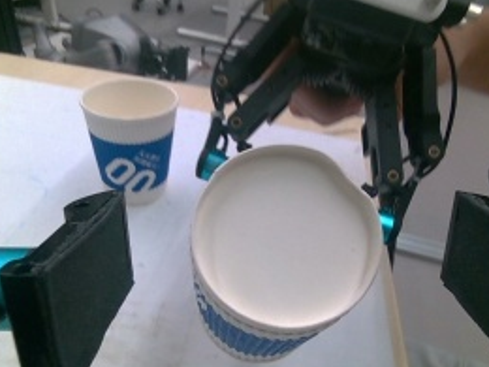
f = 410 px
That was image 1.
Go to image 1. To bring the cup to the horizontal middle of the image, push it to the right.
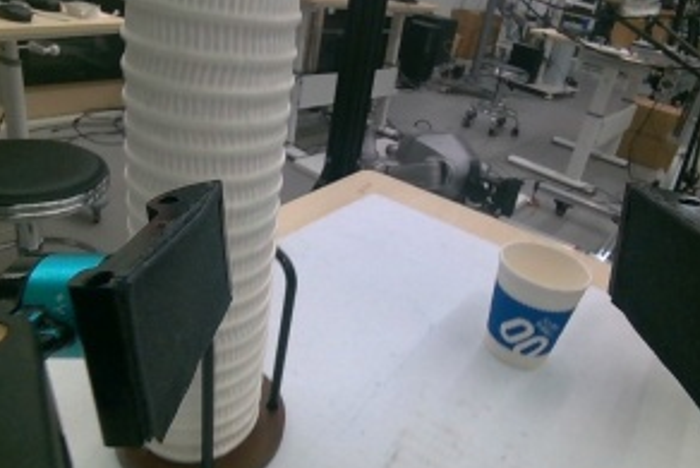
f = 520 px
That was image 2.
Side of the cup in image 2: right.
